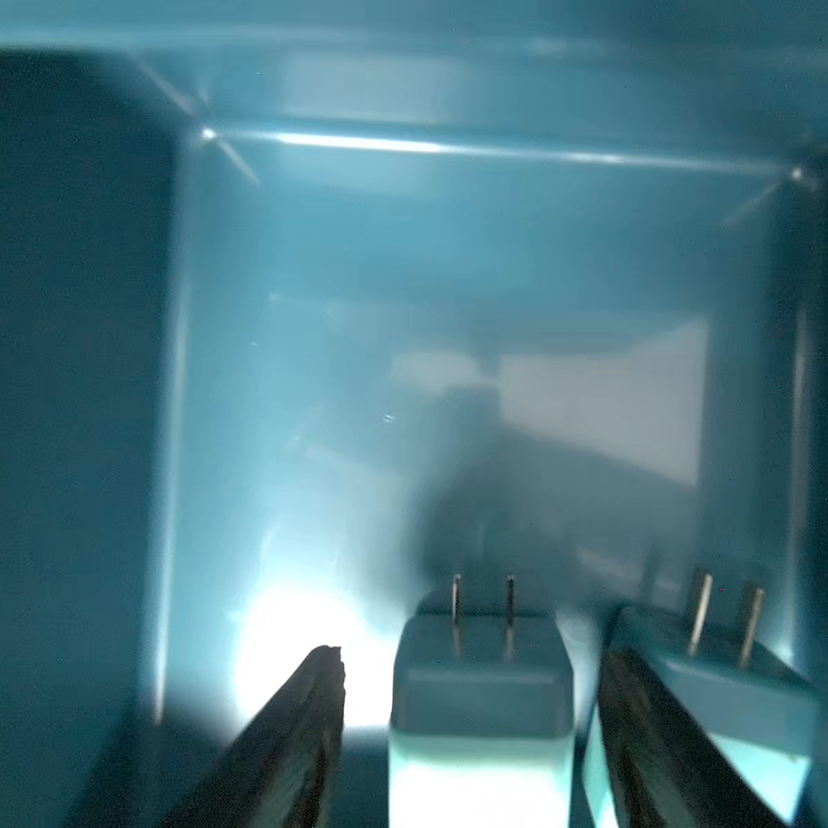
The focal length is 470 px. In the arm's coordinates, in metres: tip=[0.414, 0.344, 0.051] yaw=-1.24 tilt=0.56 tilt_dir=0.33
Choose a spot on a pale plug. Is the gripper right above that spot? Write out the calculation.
Pale plug: at (481, 674)
Spot straight below the gripper: (483, 656)
Offset right in the picture ≈ 0.000 m
Offset up in the picture ≈ -0.002 m
Picture right, in the arm's axes = (cos(yaw), sin(yaw)) = (cos(-1.24), sin(-1.24)) = (0.325, -0.946)
Picture up, in the arm's axes = (-sin(yaw), cos(yaw)) = (0.946, 0.325)
Move = offset right · picture right + offset up · picture up = 0.000 · (0.325, -0.946) + (-0.002) · (0.946, 0.325) = (-0.002, -0.001) m
New position = tip + move = (0.414, 0.344) + (-0.002, -0.001) = (0.412, 0.343) m
Distance to move = √((-0.002)² + (-0.001)²) = 0.002 m
Lined up (within 0.02 m)? 0.002 < 0.02, so yes
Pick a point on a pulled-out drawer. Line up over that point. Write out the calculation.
Pulled-out drawer: at (50, 360)
Spot straight below the gripper: (483, 656)
Offset right in the picture ≈ -0.089 m
Offset up in the picture ≈ 0.059 m
Picture right, in the arm's axes = (cos(yaw), sin(yaw)) = (cos(-1.24), sin(-1.24)) = (0.325, -0.946)
Picture up, in the arm's axes = (-sin(yaw), cos(yaw)) = (0.946, 0.325)
Move = offset right · picture right + offset up · picture up = -0.089 · (0.325, -0.946) + 0.059 · (0.946, 0.325) = (0.027, 0.103) m
New position = tip + move = (0.414, 0.344) + (0.027, 0.103) = (0.441, 0.447) m
Distance to move = √(0.027² + 0.103²) = 0.106 m
Lined up already (within 0.02 m)? 0.106 ≥ 0.02, so no
